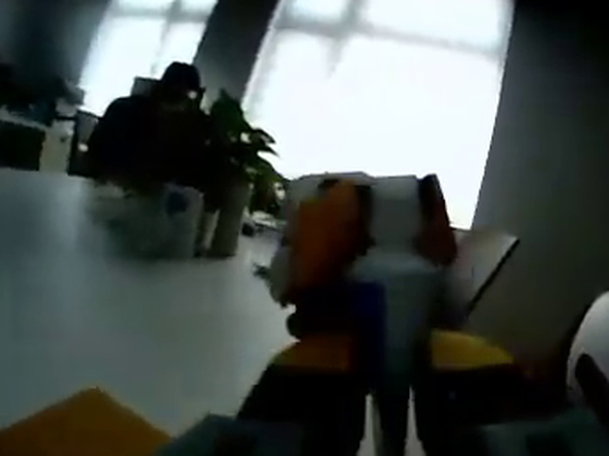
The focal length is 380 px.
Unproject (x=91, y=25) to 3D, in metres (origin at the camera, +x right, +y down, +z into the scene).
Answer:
(-2.819, -2.252, 3.596)

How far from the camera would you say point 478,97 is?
2.19 metres

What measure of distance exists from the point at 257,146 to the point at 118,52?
3551mm

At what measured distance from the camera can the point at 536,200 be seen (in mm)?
2023

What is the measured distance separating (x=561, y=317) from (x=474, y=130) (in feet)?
4.61

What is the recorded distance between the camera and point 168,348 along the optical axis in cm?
39.7

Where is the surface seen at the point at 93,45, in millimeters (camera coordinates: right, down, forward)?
(-2665, -1952, 3561)

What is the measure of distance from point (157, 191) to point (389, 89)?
2.09 m

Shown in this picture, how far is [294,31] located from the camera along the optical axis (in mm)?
2651

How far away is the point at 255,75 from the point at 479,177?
1.86m

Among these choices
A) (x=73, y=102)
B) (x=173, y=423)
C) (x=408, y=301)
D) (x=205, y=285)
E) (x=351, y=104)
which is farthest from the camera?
(x=73, y=102)

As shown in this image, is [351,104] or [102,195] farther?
[351,104]

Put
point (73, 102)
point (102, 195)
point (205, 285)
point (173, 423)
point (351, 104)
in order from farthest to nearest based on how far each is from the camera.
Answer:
point (73, 102)
point (351, 104)
point (102, 195)
point (205, 285)
point (173, 423)

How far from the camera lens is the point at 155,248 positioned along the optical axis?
2.347 feet

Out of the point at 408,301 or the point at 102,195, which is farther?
the point at 102,195

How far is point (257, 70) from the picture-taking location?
2767 mm

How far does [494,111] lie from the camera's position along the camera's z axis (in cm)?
216.3

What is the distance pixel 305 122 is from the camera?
8.632 feet

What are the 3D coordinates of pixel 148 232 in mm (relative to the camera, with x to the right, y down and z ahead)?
(-317, 19, 711)

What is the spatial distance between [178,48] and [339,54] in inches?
62.68

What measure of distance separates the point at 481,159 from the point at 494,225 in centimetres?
44.8

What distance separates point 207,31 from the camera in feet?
9.64

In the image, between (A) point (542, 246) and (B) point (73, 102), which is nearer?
(A) point (542, 246)
